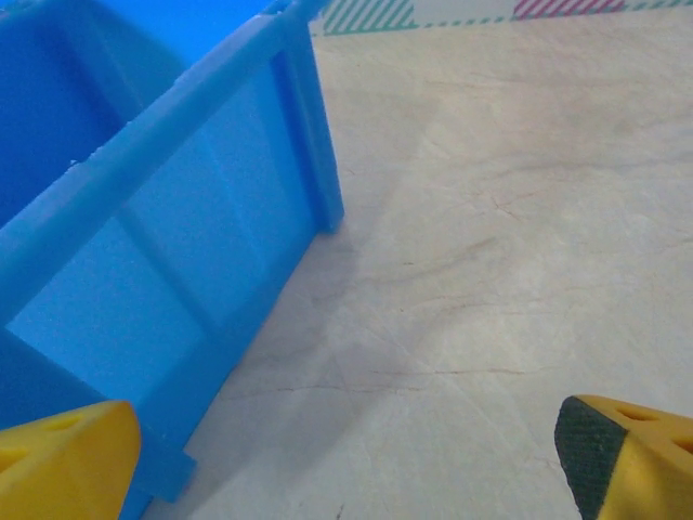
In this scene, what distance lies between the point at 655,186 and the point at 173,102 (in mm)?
229

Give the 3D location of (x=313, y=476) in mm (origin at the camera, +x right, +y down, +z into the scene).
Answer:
(-10, 78, 155)

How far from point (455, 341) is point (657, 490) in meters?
0.113

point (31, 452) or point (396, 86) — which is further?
point (396, 86)

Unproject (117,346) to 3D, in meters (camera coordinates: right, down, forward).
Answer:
(-0.064, 0.024, 0.122)

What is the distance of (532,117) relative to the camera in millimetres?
266

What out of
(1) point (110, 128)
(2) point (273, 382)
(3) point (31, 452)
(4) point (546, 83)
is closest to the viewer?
(3) point (31, 452)

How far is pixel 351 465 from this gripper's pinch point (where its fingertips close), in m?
0.074

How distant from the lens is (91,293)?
10.9 centimetres

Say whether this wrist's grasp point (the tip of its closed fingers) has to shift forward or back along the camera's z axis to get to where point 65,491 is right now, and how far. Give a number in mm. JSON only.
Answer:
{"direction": "back", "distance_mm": 22}

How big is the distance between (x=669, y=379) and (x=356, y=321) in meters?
0.121

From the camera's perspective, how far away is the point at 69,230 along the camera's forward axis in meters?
0.092

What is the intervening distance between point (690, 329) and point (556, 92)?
0.179 metres

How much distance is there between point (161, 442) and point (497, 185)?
0.656 feet

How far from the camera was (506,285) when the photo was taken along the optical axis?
0.192 metres

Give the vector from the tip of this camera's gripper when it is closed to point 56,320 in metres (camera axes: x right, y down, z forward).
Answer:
(-0.070, -0.021, 0.009)

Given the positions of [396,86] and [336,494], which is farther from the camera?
[396,86]

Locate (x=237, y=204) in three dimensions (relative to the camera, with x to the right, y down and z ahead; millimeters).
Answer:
(-38, -21, 156)

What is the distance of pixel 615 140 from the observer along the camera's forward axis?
24.1cm

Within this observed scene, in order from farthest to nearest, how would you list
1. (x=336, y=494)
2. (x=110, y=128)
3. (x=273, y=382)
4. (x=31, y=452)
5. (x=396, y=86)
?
(x=396, y=86)
(x=110, y=128)
(x=273, y=382)
(x=336, y=494)
(x=31, y=452)

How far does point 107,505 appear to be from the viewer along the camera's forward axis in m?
0.083

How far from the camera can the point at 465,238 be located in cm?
21.3

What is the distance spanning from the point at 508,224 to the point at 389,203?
64 mm

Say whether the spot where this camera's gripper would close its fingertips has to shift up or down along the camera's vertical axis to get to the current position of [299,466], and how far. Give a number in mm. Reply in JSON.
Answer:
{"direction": "down", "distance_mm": 41}

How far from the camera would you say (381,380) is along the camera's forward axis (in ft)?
0.569

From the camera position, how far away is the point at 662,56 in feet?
0.937

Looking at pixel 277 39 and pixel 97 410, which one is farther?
pixel 277 39
